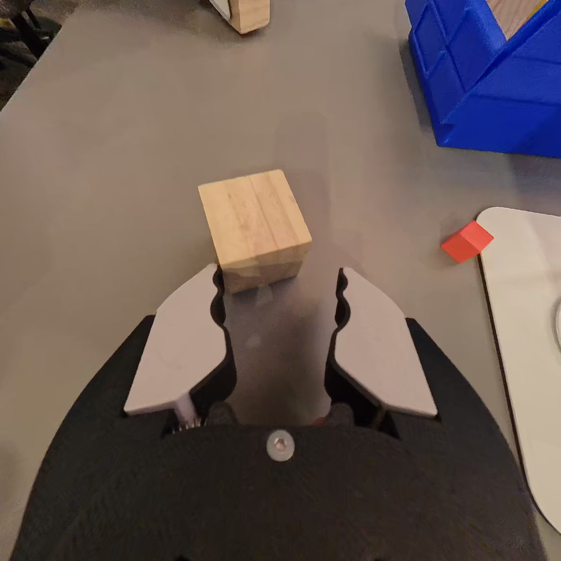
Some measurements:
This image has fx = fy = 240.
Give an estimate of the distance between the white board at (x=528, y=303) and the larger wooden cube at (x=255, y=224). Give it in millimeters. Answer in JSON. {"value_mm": 212}
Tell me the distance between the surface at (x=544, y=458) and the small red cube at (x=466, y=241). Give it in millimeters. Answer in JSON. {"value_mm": 141}
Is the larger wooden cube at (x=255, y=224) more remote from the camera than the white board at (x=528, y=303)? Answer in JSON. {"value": false}
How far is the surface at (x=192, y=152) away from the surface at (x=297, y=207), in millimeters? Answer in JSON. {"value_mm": 132}
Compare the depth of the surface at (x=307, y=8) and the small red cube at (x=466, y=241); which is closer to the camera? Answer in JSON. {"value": "small red cube at (x=466, y=241)"}
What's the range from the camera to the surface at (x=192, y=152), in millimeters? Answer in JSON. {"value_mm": 204}
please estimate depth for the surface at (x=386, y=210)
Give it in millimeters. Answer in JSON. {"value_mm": 201}
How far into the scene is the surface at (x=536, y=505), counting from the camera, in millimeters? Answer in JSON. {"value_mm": 134}
